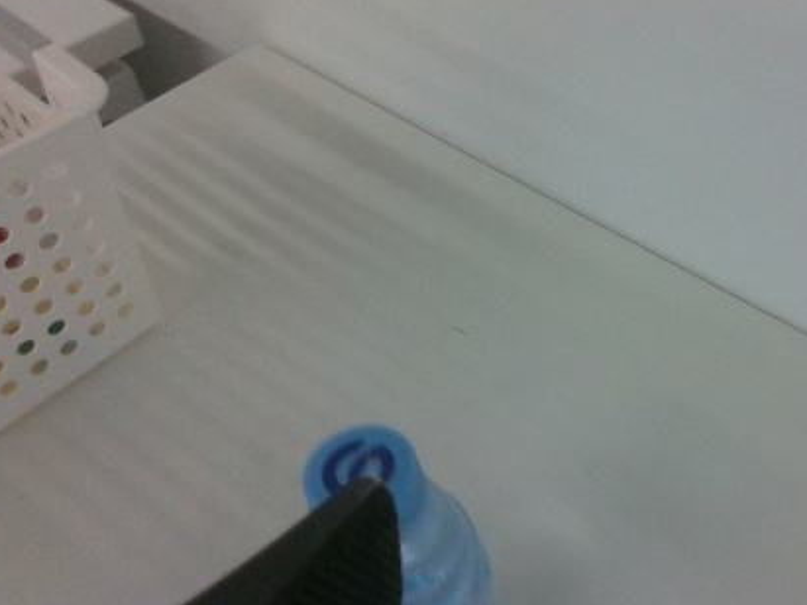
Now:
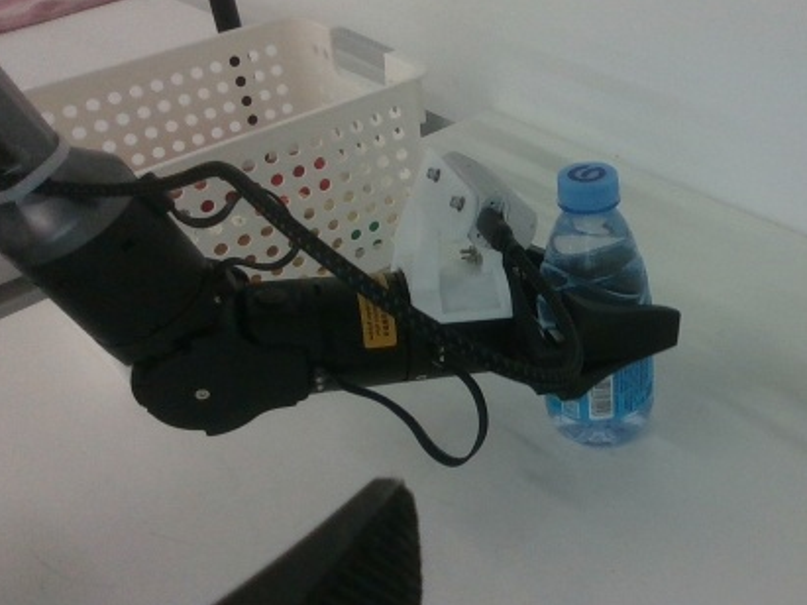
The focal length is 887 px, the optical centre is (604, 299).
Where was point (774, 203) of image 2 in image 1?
[654, 225]
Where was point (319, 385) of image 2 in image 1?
moved
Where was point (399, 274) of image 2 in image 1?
moved
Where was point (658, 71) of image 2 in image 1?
[490, 35]
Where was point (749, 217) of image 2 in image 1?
[620, 238]
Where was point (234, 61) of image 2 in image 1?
out of view
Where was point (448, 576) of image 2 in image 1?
out of view
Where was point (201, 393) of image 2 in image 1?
moved
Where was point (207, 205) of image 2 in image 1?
out of view
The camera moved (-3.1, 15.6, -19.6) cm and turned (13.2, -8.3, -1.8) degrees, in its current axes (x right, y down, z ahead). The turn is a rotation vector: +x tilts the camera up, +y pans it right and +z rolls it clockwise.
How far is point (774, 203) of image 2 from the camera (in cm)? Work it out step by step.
Match in image 1: (654, 225)
Lens distortion: small
Corrected for the turn = (654, 225) rotated by (-13.2, 8.3, 1.8) degrees = (785, 435)
Parallax in y = 435 − 203 = 232 px
Pixels from centre = 435 − 299 = 136 px
Depth = (focal length × move down − pixels from centre × move ahead) / parallax = (887 × 15.6 − 136 × (-19.6)) / 232 = (13837.2 − (-2665.6)) / 232 = 16502.8 / 232 = 71.1 cm
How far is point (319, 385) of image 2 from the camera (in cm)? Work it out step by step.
Match in image 1: it moved, so can't triangulate
Depth ≈ 41.4 cm
